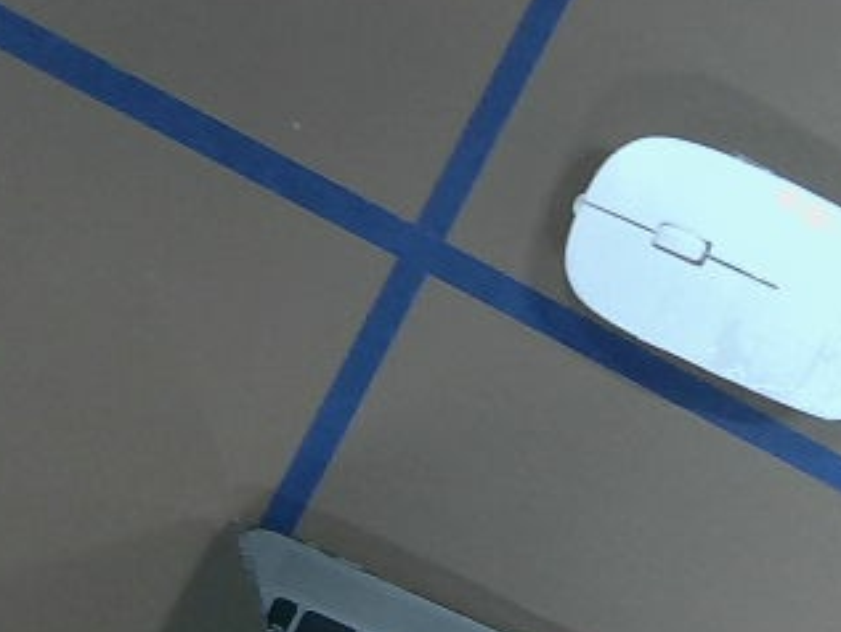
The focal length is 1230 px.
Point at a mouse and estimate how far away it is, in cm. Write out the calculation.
Location: (744, 280)
Edge pixels: (696, 366), (784, 181)
Size in pixels = √((784 − 696)² + (366 − 181)²) = 205 px
Physical size ≈ 5.8 cm
Distance from the camera = focal length × physical size ÷ size in pixels = 1230 × 5.8 ÷ 205 = 34.8 cm
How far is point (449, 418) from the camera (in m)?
0.350
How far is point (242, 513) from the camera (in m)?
0.336
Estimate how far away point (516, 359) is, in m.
0.355
